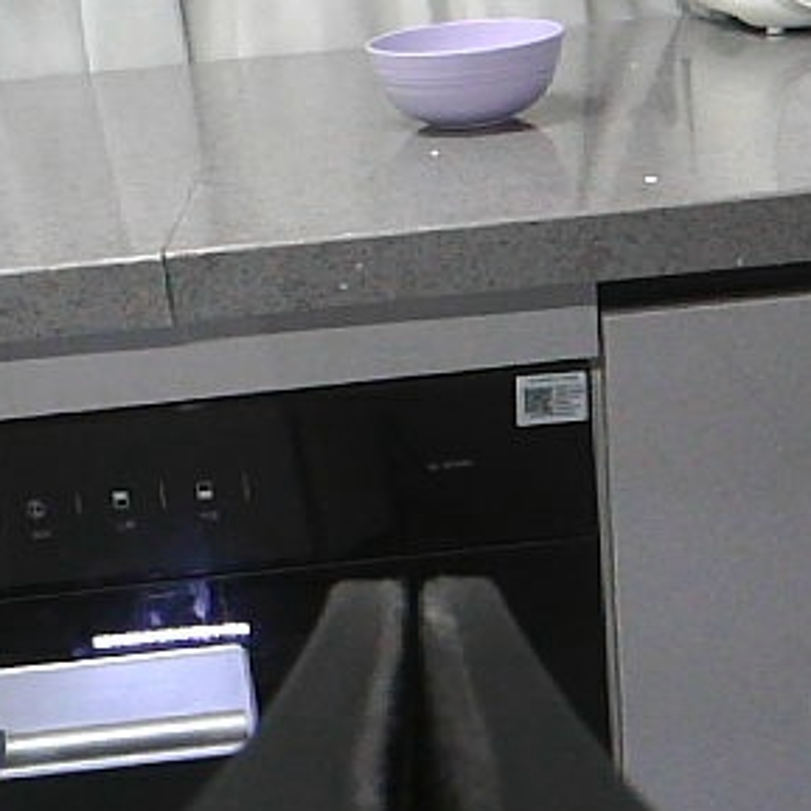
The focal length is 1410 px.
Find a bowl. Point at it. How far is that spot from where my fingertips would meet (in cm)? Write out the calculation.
Where the fingertips would meet: pixel (419, 686), depth ≈ 12.0 cm
Bowl: pixel (464, 71), depth ≈ 89.6 cm
Forward = object depth - fingertip depth = 89.6 - 12.0 = 77.6 cm
Right of the fingertips ≈ 2.9 cm
Down from the fingertips ≈ -19.8 cm
Straight-line distance = sqrt(forward^2 + right^2 + down^2) = sqrt(77.6^2 + 2.9^2 + (-19.8)^2) = 80.1 cm
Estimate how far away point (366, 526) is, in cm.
81.3
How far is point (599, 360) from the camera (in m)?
0.787
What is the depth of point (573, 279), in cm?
74.6
